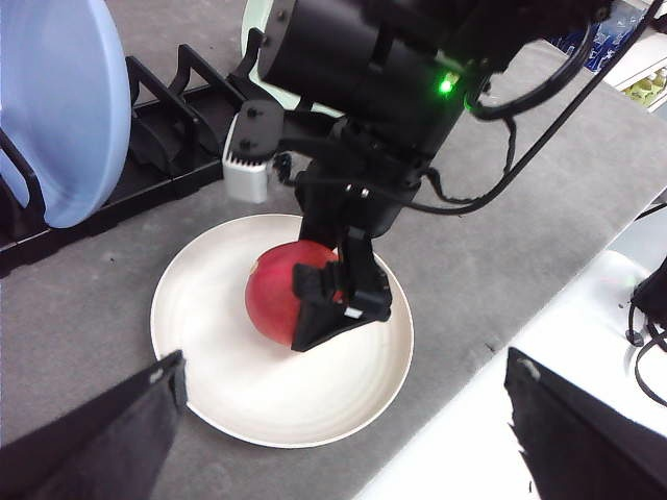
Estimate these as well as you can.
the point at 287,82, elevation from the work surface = 21.4 cm.
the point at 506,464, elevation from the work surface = 0.0 cm.
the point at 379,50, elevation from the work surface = 23.7 cm.
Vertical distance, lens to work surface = 34.6 cm.
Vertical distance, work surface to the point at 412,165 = 18.4 cm.
